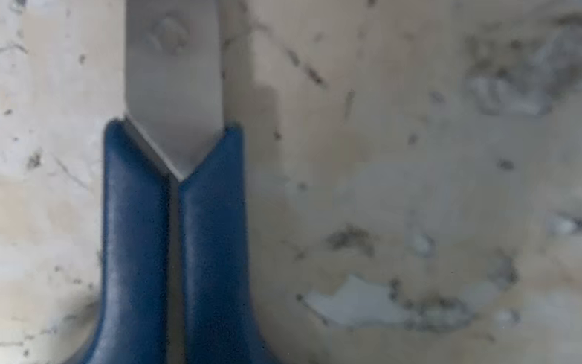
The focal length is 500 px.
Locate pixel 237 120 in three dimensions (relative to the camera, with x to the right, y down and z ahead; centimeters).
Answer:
(-0.8, -0.9, 7.5)

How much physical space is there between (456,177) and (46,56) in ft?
0.203

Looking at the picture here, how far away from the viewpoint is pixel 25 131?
77 millimetres

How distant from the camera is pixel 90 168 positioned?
7.9 centimetres

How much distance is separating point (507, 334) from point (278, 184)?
38mm

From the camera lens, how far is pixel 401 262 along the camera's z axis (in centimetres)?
8.2

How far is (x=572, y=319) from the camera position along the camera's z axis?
8.4cm

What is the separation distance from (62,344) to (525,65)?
8.8 cm

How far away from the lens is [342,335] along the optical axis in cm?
8.7

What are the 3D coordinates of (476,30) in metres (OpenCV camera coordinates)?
(0.021, -0.018, 0.069)

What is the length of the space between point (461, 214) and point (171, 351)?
50 millimetres

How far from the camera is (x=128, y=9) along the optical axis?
67mm

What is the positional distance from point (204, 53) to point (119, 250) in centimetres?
3.1

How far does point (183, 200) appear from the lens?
7.5cm

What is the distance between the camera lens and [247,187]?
78 mm

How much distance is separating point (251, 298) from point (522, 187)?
3.9 centimetres

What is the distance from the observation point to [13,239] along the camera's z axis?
8.5 cm

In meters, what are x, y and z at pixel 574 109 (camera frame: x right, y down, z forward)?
(0.032, -0.009, 0.073)
